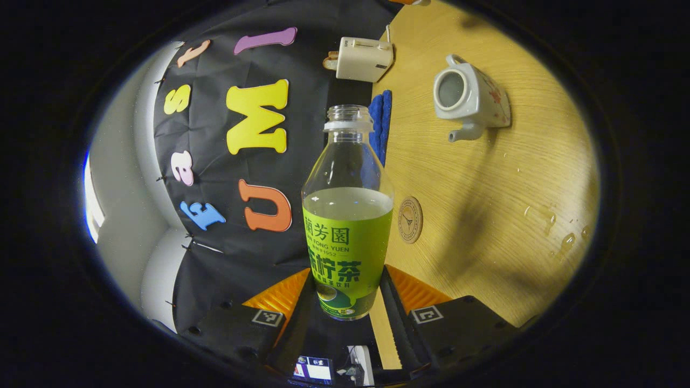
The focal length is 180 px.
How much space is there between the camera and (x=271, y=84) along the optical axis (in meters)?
0.485

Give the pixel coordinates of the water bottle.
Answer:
(347,215)

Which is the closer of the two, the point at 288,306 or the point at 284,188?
the point at 288,306

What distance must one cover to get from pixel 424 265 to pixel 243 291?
0.979 meters

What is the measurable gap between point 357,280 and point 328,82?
2.258 ft

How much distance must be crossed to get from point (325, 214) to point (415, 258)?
0.809ft

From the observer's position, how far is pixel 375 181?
9.1cm

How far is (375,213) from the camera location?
0.287ft

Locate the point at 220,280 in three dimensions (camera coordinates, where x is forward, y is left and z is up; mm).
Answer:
(733, 770, -579)

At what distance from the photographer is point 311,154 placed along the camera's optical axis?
628 mm

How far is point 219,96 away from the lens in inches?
18.70

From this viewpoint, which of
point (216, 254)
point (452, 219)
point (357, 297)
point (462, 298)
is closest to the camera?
point (462, 298)

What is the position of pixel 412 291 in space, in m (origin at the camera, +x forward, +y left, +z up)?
(0.088, -0.042, -0.067)

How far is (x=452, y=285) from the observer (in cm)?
15.6

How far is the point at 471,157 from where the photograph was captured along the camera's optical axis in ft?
0.495

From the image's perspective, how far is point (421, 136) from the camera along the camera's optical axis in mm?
263

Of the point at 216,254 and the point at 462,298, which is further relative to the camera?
the point at 216,254

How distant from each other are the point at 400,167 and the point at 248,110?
62.2cm
